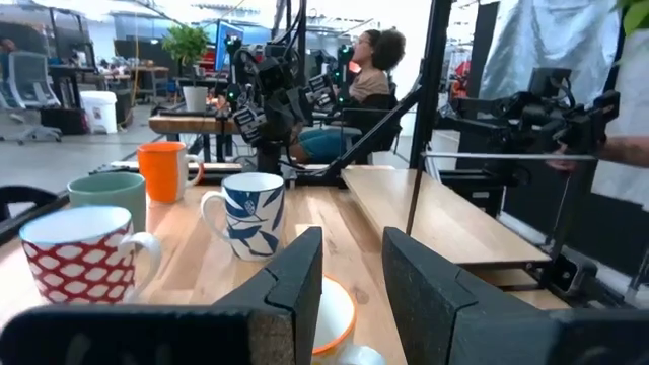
Q1. Is the tool tip closer to the red-patterned mug located at (79, 241) or the white mug located at (328, 348)?
Options: the white mug | the red-patterned mug
A1. the white mug

Q2. Where's the blue-rimmed mug located at (250, 194) relative to the claw, left or right?
Options: left | right
A2. left

Q3. Tool tip moves 4.7 inches along its heading. Still short of the blue-rimmed mug located at (250, 194) afterwards?
Options: No | Yes
A3. Yes

